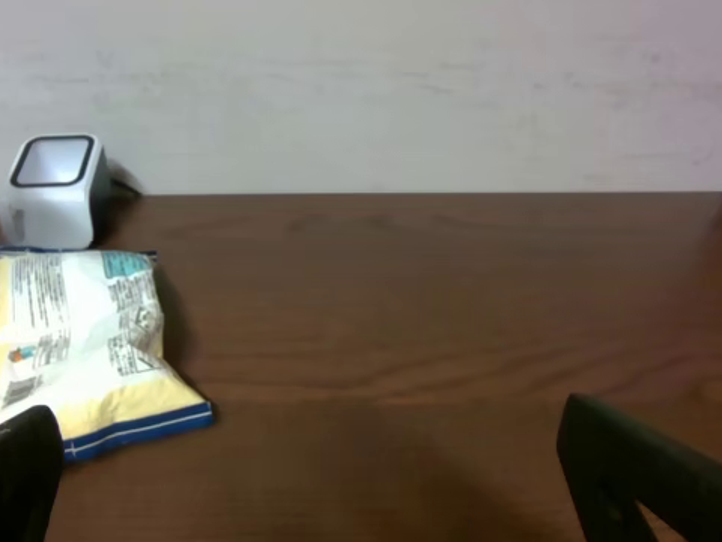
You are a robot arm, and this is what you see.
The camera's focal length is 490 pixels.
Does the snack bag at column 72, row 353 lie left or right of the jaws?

left

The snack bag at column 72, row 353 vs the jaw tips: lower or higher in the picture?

higher

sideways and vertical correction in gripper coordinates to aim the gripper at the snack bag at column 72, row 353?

left: 14.4 cm, down: 10.3 cm

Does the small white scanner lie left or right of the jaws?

left

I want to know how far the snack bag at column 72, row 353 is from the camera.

30.5 cm

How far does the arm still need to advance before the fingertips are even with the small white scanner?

37.3 cm

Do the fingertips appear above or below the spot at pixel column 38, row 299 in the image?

below

